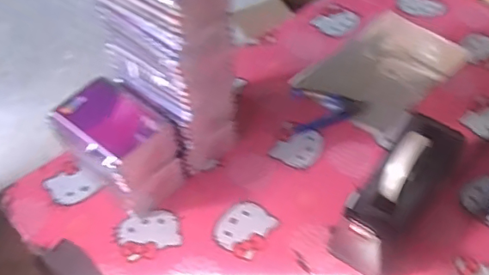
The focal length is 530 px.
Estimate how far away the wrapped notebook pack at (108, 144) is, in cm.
69.1
